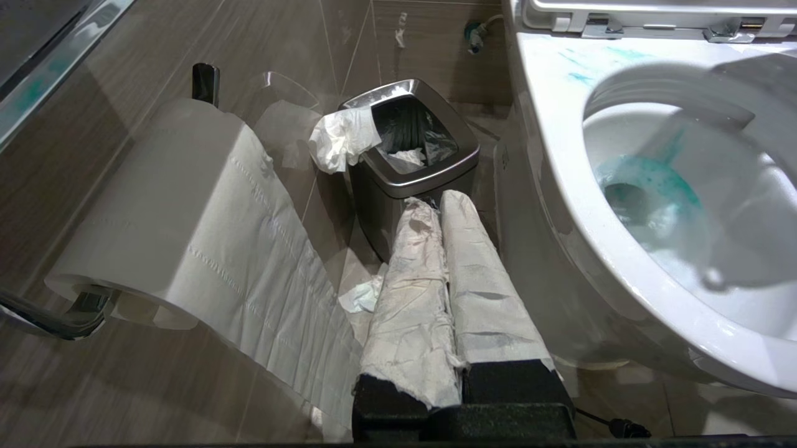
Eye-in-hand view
**I need the width of the tissue @ (344, 135). Answer in a sentence.**
The physical width of the tissue @ (344, 135) comes out to 10.3 cm.

**Looking at this photo, is the tissue @ (344, 135) or the toilet paper roll @ (189, 238) farther from where the picture was taken? Answer in a sentence.**
Comparing the toilet paper roll @ (189, 238) and the tissue @ (344, 135), the more distant object is the tissue.

**What distance separates the toilet paper roll @ (189, 238) from the tissue @ (344, 135)? Answer in a sentence.**
From the toilet paper roll @ (189, 238) to the tissue @ (344, 135) it is 47.6 cm.

